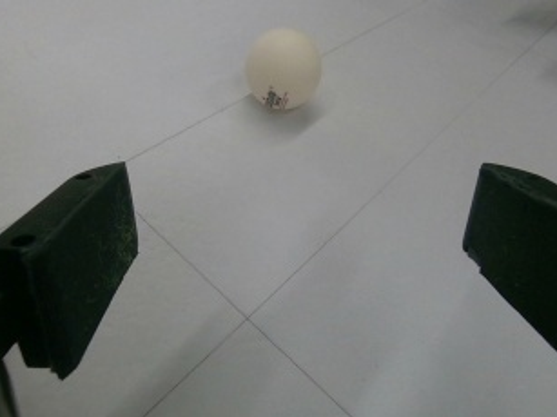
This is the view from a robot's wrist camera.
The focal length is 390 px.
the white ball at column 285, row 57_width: 37mm
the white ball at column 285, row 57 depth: 186mm
